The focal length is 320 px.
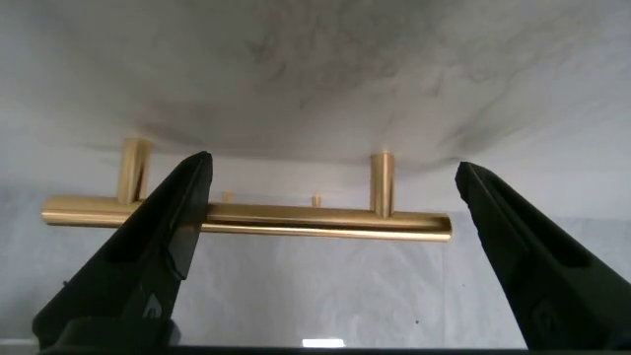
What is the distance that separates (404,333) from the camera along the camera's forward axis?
52.0 cm

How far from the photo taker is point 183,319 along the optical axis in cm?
49.1

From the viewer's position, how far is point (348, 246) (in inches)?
20.37

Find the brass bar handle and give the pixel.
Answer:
(296, 221)

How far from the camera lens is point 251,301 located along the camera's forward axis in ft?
1.64

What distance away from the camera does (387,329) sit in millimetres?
517

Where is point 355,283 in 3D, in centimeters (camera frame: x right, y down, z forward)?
(6.5, 16.9, 51.5)

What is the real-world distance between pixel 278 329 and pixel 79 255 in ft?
1.07

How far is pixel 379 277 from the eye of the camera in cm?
51.9

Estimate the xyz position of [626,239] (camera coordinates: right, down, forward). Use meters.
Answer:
(0.561, 0.110, 0.575)

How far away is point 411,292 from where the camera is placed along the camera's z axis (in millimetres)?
522

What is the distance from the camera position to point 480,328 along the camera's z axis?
528mm

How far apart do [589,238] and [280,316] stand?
1.823 ft

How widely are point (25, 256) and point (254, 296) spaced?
35.3 cm

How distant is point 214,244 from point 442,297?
0.38 metres
